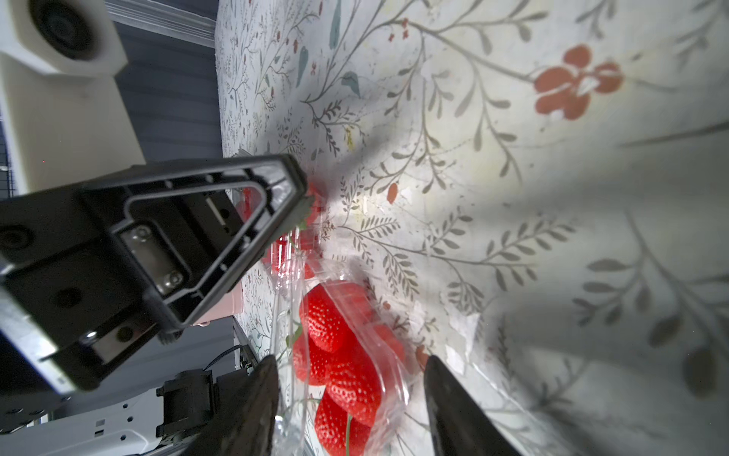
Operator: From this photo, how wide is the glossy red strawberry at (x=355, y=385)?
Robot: 3 cm
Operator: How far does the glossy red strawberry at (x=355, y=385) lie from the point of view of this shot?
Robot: 13 cm
